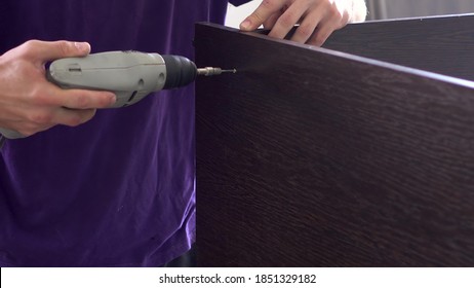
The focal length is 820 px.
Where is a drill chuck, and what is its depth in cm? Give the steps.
Pixel: (179, 71)
Edges: (172, 55), (184, 85)
Size in pixels = sqrt((184 - 172)^2 + (85 - 55)^2) = 32 px
True size: about 4.5 cm
Depth = focal length * true size / size in pixels = 820 * 4.5 / 32 = 115.3 cm
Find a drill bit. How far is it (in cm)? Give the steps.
Pixel: (213, 71)
Edges: (198, 71), (236, 70)
Size in pixels = sqrt((236 - 198)^2 + (71 - 70)^2) = 38 px
True size: about 5.4 cm
Depth = focal length * true size / size in pixels = 820 * 5.4 / 38 = 116.5 cm
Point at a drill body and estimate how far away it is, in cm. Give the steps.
Pixel: (123, 73)
Edges: (47, 74), (196, 73)
Size in pixels = sqrt((196 - 47)^2 + (74 - 73)^2) = 149 px
True size: about 19.5 cm
Depth = focal length * true size / size in pixels = 820 * 19.5 / 149 = 107.3 cm
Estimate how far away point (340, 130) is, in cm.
98.4
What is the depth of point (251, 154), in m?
1.14
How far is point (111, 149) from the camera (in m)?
1.34
